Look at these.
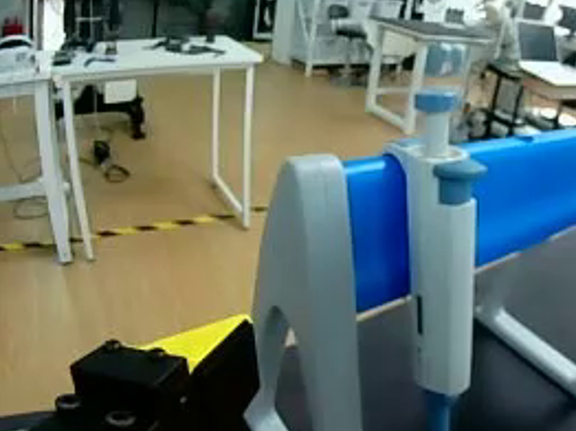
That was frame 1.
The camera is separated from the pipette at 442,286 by 7.7 in.
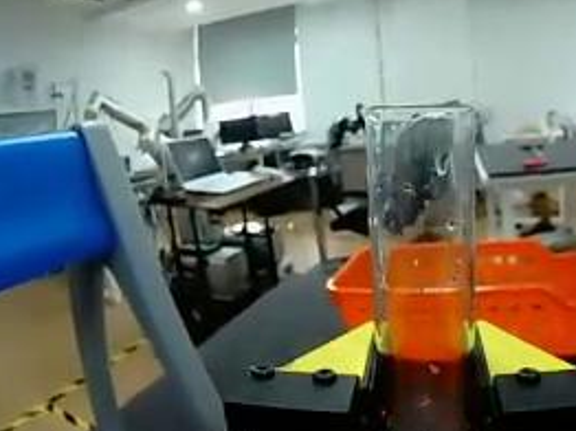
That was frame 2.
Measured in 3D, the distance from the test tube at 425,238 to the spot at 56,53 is 207.9 in.
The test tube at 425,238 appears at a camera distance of 3.2 in.
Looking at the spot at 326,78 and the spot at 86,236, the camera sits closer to the spot at 86,236.
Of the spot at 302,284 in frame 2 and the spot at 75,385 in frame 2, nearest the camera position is the spot at 302,284 in frame 2.
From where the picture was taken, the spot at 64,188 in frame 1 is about 84.2 in away.
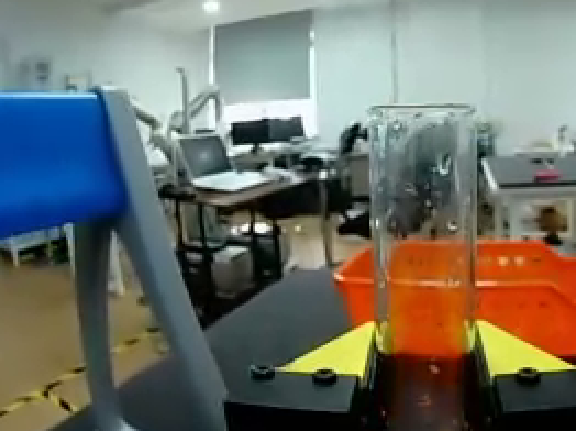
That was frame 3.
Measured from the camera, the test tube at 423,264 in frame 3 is 3.2 in away.
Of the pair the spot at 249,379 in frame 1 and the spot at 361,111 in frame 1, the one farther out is the spot at 361,111 in frame 1.
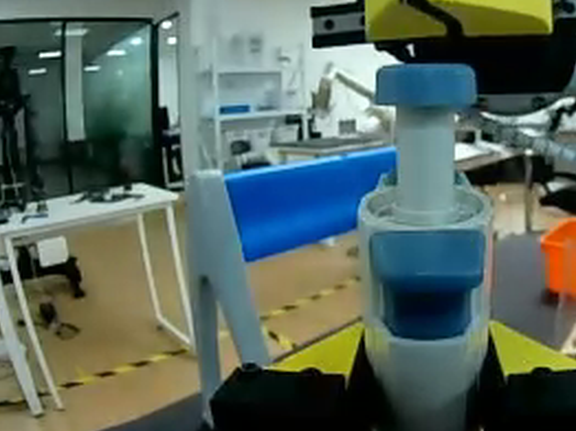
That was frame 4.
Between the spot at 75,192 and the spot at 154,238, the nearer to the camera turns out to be the spot at 154,238.
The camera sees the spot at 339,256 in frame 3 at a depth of 136.6 in.
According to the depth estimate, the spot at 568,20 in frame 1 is 182.3 in from the camera.
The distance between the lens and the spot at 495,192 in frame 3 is 63.9 in.
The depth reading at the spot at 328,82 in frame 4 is 120.2 in.
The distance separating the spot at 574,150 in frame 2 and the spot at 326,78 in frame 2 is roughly 148.1 in.
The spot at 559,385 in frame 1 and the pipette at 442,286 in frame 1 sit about 12.6 in from each other.
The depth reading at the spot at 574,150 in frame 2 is 76.2 in.
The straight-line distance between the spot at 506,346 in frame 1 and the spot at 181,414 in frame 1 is 18.1 in.
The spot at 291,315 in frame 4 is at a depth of 95.8 in.
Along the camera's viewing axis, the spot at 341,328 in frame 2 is 22.5 in out.
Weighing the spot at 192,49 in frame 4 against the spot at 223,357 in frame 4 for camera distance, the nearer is the spot at 223,357 in frame 4.
